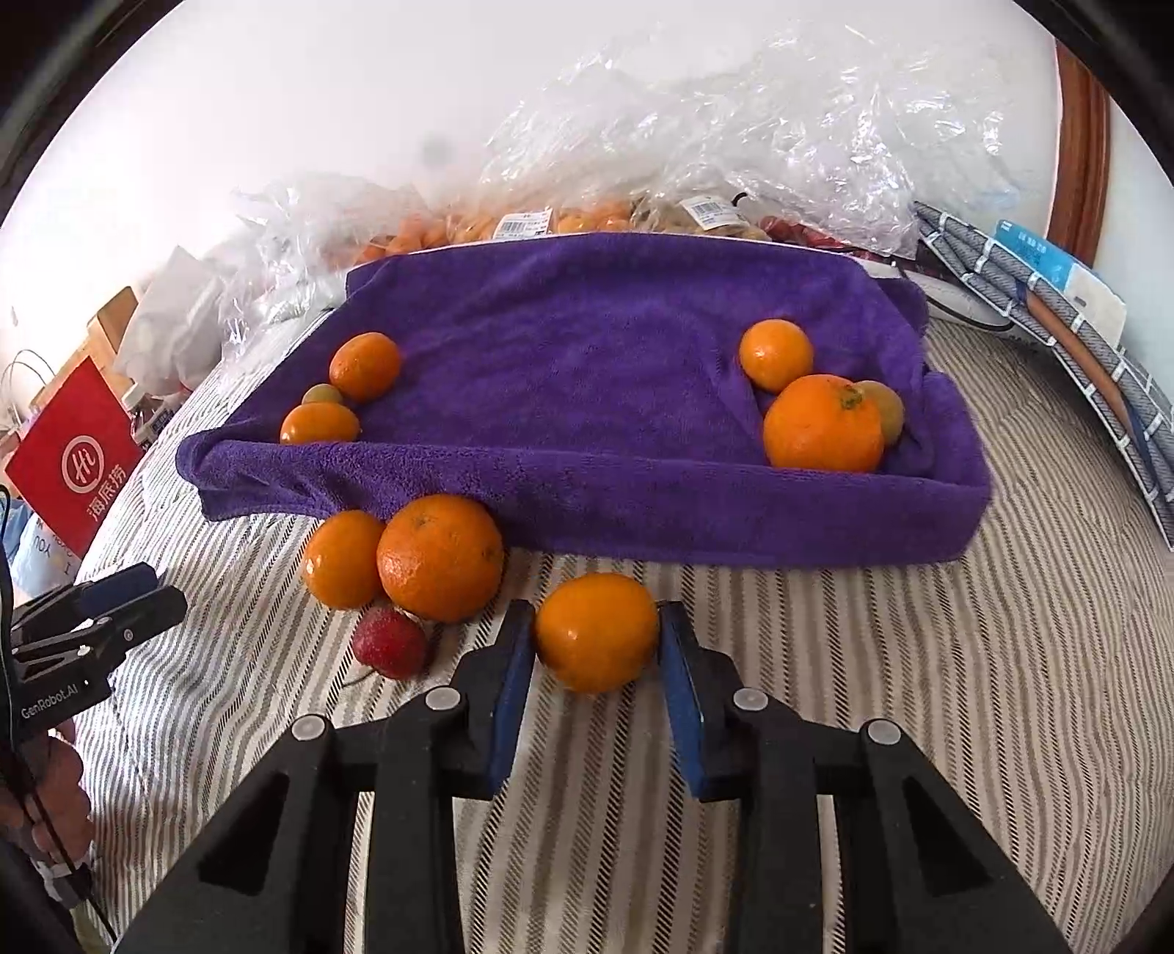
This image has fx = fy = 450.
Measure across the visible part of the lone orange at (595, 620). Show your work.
True span ≈ 3.1 cm
Opposite edges: (587, 573), (609, 691)
Span in the image = √((609 − 587)² + (691 − 573)²) = 120 px
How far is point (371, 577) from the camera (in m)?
0.133
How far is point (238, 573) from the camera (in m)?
0.160
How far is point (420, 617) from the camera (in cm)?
13.0
